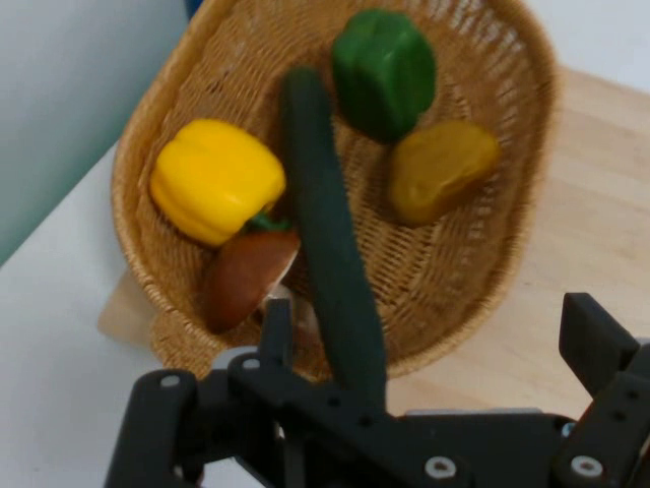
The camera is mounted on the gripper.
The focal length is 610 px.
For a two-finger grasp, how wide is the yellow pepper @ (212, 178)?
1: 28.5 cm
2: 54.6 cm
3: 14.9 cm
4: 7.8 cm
4
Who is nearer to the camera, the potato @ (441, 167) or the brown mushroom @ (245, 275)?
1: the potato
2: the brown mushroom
2
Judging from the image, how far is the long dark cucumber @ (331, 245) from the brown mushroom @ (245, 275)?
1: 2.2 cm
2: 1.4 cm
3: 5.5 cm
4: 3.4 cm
3
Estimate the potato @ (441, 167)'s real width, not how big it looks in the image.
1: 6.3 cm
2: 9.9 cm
1
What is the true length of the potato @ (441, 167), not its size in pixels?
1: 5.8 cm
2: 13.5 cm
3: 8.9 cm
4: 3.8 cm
3
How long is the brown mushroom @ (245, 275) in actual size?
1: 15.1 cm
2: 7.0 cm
2
